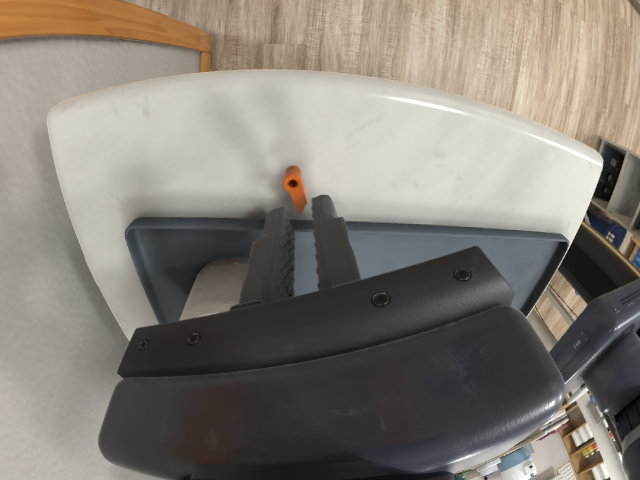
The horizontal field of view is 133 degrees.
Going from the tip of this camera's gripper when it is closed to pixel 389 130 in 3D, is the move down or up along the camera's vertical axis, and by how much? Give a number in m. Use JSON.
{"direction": "up", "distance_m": 0.053}

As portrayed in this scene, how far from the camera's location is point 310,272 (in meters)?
0.206

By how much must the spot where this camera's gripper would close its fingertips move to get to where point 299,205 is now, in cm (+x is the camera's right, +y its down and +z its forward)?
(-0.2, -0.7, 0.4)

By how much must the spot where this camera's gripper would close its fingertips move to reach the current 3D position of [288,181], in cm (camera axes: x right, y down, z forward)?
(-0.8, -2.0, -0.4)

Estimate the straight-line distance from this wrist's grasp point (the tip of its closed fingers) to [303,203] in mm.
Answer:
9

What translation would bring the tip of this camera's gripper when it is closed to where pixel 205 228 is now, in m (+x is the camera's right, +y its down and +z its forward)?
(-0.063, 0.006, 0.010)

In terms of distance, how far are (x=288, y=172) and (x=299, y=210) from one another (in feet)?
0.076

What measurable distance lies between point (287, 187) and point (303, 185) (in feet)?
0.039

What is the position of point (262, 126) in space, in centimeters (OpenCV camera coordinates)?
(-3.4, -6.6, 14.9)

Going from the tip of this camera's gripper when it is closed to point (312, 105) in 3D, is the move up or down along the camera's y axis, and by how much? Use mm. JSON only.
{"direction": "up", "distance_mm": 64}

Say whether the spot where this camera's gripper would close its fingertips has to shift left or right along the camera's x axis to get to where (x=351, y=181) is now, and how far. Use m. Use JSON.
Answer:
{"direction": "right", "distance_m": 0.030}

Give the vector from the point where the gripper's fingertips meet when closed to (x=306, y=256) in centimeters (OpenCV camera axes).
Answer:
(0.0, 2.5, 4.2)

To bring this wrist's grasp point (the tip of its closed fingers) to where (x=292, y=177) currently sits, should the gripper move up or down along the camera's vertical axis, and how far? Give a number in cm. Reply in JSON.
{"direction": "up", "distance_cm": 2.2}

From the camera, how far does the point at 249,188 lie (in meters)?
0.170

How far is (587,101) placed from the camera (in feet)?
2.753

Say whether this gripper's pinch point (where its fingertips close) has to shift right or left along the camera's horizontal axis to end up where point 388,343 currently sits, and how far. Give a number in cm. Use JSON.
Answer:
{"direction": "right", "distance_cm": 2.4}

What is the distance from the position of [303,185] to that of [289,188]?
11 millimetres

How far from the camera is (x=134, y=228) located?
0.530 feet

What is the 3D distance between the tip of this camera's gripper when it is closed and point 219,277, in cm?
7.2

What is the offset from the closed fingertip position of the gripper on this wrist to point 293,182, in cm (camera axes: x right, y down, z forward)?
(-0.6, -2.1, 0.6)
